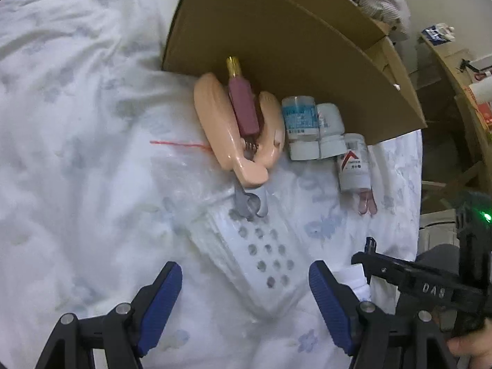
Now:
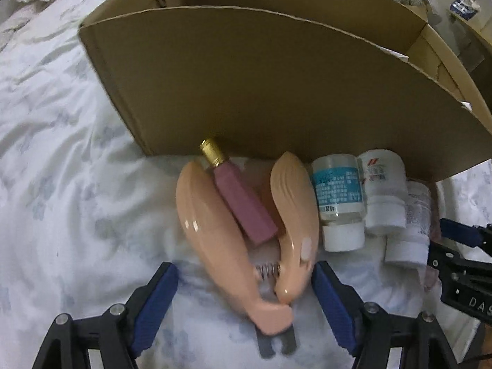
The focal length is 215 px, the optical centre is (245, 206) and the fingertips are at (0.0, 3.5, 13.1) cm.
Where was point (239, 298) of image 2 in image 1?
[229, 157]
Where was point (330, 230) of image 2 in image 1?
[294, 145]
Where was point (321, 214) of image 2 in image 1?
[287, 134]
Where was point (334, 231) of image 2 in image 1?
[297, 146]
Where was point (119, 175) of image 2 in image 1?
[143, 75]
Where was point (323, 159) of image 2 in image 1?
[291, 98]
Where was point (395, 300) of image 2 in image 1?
[337, 211]
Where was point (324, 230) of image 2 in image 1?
[290, 142]
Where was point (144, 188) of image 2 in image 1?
[163, 87]
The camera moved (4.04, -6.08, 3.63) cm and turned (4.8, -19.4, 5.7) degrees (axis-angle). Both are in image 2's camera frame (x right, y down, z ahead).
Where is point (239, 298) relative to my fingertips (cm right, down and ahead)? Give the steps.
Match in image 1: (229, 157)
Lens distortion: small
Without the rotation = (229, 157) rotated by (-4.8, 19.4, -5.7) degrees = (299, 173)
Parallax in y = 173 - 298 = -125 px
Pixels from centre = 173 - 206 = -33 px
Depth = (focal length * move down - pixels from centre * move ahead) / parallax = (215 * (-6.08) - (-33) * 3.63) / (-125) = (-1307.2 - (-119.79)) / (-125) = -1187.41 / (-125) = 9.5 cm
Right of the camera ~ -0.3 cm
Down from the camera ~ 4.4 cm
From the fingertips = (right, down, depth) - fingertips = (-0.3, 4.4, 9.5) - (0.0, 3.5, 13.1) = (-0.3, 0.9, -3.6) cm
If I closed now, would that point be between the fingertips? maybe
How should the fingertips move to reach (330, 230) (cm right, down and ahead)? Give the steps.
Match in image 1: (294, 145)
Lens distortion: too large to triangulate
Depth by eye ~ 11.2 cm
Right of the camera ~ 4.7 cm
Down from the camera ~ 1.3 cm
From the fingertips = (right, down, depth) - fingertips = (4.7, 1.3, 11.2) - (0.0, 3.5, 13.1) = (4.7, -2.2, -1.9) cm
If I closed now, would that point be between the fingertips? no
